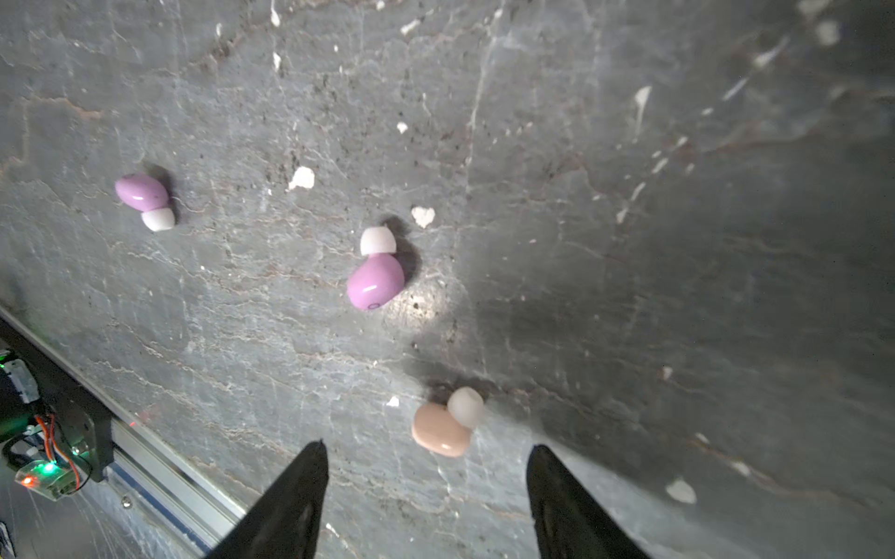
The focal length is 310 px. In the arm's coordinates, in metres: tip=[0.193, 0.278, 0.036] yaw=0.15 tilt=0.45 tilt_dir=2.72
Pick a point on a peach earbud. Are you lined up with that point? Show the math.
Peach earbud: pixel (439, 433)
Going straight down, the gripper lands at: (453, 419)
Gap right in the image: about -0.005 m
Gap up in the image: about -0.005 m
Image right, in the arm's axes = (cos(yaw), sin(yaw)) = (cos(0.15), sin(0.15)) = (0.989, 0.149)
Image up, in the arm's axes = (-sin(yaw), cos(yaw)) = (-0.149, 0.989)
Move = gap right * image right + gap up * image up = -0.005 * (0.989, 0.149) + (-0.005) * (-0.149, 0.989) = (-0.004, -0.006) m
Target = tip + move = (0.193, 0.278) + (-0.004, -0.006) = (0.189, 0.272) m
Length of the move = sqrt((-0.004)^2 + (-0.006)^2) = 0.007 m
Lined up (within 0.02 m)? 0.007 < 0.02, so yes
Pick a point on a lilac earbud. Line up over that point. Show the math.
Lilac earbud: pixel (375, 281)
Going straight down, the gripper lands at: (453, 419)
Gap right in the image: about -0.025 m
Gap up in the image: about 0.047 m
Image right, in the arm's axes = (cos(yaw), sin(yaw)) = (cos(0.15), sin(0.15)) = (0.989, 0.149)
Image up, in the arm's axes = (-sin(yaw), cos(yaw)) = (-0.149, 0.989)
Move = gap right * image right + gap up * image up = -0.025 * (0.989, 0.149) + 0.047 * (-0.149, 0.989) = (-0.032, 0.043) m
Target = tip + move = (0.193, 0.278) + (-0.032, 0.043) = (0.161, 0.321) m
Length of the move = sqrt((-0.032)^2 + 0.043^2) = 0.054 m
Lined up to begin with (within 0.02 m)? 0.054 >= 0.02, so no
